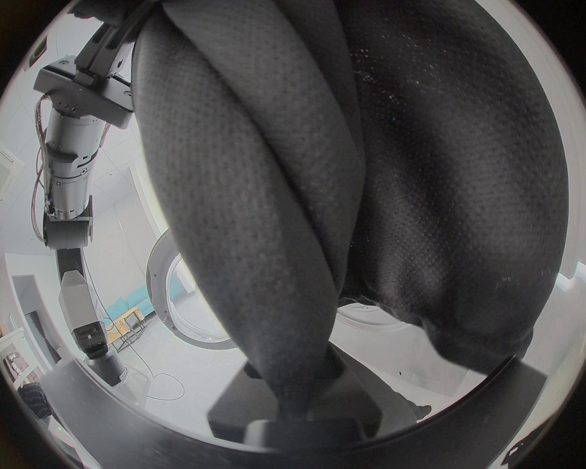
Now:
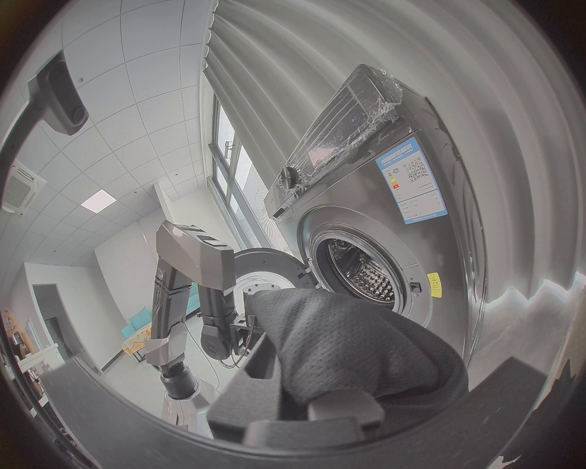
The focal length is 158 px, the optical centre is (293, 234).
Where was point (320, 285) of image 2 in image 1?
hidden
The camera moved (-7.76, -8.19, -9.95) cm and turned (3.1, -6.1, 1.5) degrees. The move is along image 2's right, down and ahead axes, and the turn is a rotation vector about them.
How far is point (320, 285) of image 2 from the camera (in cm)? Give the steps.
Match in image 1: hidden, so can't triangulate
Depth ≈ 59.6 cm
